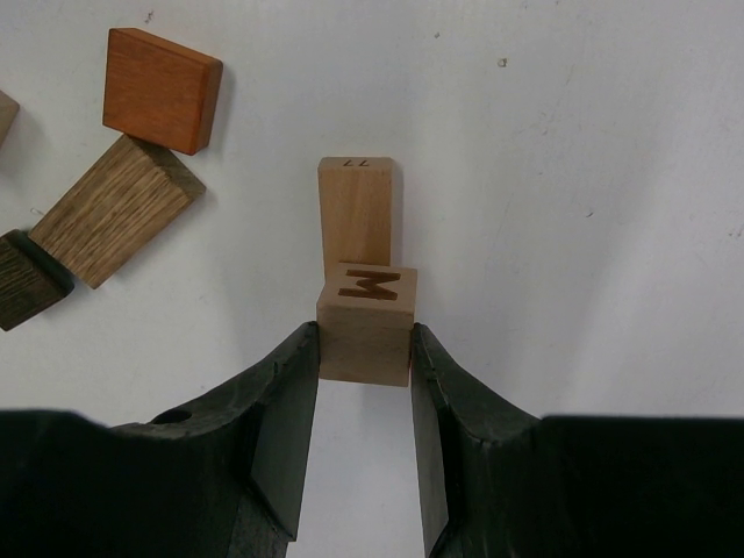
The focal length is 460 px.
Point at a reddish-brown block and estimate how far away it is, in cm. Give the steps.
Location: (161, 81)
Endpoints: (141, 139), (173, 43)
Span in the image = √((173 − 141)² + (139 − 43)²) = 101 px
Physical span ≈ 3.1 cm
Distance from the camera = focal length × physical span / span in the image = 460 × 3.1 / 101 = 14.1 cm
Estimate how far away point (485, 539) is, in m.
0.06
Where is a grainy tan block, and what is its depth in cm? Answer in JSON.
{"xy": [367, 301], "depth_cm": 13.6}
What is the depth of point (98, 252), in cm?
16.7
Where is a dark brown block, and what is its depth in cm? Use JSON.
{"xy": [35, 281], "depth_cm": 17.0}
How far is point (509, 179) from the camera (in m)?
0.16
